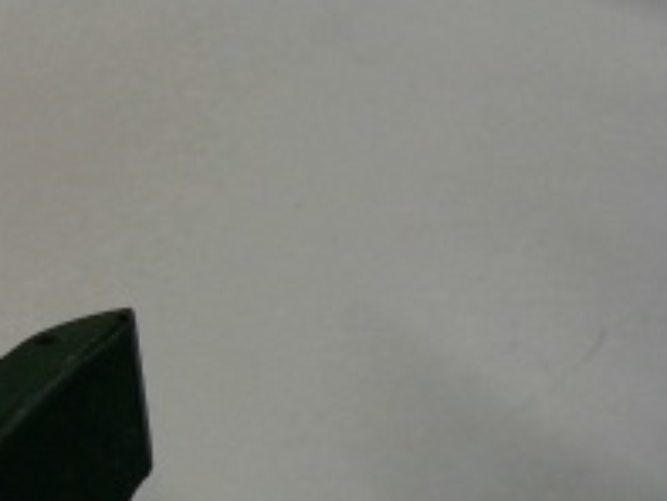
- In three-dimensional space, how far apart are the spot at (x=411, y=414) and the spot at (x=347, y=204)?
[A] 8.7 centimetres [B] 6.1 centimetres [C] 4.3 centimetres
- [B]
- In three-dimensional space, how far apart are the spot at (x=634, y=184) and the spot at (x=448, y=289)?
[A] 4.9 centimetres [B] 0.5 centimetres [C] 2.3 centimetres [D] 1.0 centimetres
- [A]
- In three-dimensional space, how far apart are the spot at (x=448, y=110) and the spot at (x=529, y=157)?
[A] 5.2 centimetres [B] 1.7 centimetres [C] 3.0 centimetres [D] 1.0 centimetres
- [C]
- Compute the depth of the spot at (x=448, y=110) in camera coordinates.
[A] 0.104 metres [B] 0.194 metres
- [B]
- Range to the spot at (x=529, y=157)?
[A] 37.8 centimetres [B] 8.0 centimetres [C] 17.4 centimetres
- [C]
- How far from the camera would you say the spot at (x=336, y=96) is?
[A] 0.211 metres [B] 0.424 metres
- [A]
